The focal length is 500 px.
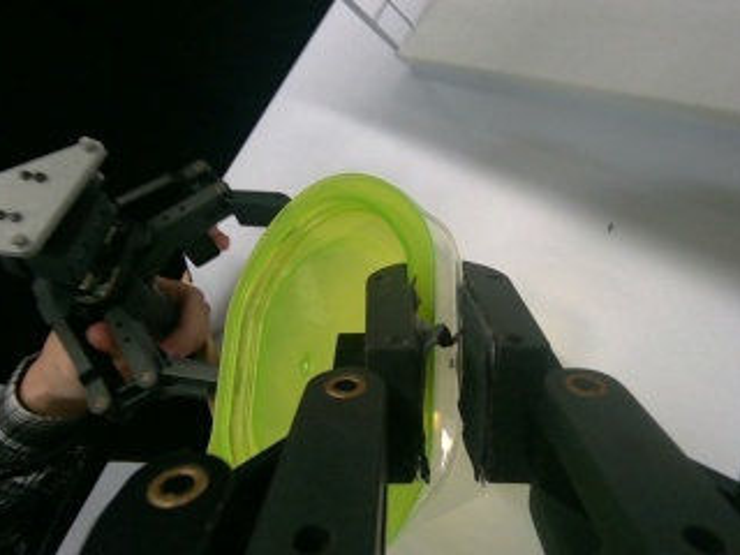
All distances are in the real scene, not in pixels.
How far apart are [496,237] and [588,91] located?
0.067 meters

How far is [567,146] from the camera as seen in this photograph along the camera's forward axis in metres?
0.204

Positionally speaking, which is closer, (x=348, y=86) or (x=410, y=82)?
(x=410, y=82)

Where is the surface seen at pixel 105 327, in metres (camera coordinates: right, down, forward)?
(-0.131, 0.025, 0.253)

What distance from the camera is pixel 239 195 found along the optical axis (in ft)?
0.925

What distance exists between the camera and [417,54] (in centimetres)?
28.8

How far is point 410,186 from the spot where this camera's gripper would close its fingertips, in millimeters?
169

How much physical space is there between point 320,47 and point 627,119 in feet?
1.052

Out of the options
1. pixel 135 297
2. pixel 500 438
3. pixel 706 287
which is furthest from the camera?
pixel 135 297

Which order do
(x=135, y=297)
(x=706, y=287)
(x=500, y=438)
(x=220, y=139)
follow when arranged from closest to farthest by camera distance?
(x=500, y=438) < (x=706, y=287) < (x=135, y=297) < (x=220, y=139)

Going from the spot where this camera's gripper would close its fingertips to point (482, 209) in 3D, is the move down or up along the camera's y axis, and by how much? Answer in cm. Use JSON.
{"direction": "up", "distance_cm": 3.7}

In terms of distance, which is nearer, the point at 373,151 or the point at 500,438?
the point at 500,438

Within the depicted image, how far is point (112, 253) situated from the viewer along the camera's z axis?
26.8 cm

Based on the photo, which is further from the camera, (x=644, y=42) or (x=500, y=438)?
(x=644, y=42)

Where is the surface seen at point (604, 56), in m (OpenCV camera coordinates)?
(0.090, -0.084, 0.187)

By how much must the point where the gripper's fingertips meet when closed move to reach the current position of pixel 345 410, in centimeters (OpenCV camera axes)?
(-1.7, 1.2, -4.3)

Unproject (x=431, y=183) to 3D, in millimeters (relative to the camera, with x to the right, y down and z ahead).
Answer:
(32, -48, 259)

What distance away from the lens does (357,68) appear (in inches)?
14.58

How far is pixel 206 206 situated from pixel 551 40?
190 millimetres

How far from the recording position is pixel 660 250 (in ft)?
0.528

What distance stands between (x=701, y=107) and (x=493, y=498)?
14.5cm

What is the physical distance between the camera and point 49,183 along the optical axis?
234 mm

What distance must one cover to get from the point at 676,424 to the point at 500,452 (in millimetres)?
90

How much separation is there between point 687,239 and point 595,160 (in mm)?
51

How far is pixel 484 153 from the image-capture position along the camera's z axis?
239 mm

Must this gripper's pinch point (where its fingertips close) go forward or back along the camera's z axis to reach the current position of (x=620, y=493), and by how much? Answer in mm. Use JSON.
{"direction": "back", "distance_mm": 61}

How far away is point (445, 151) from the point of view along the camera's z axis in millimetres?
261
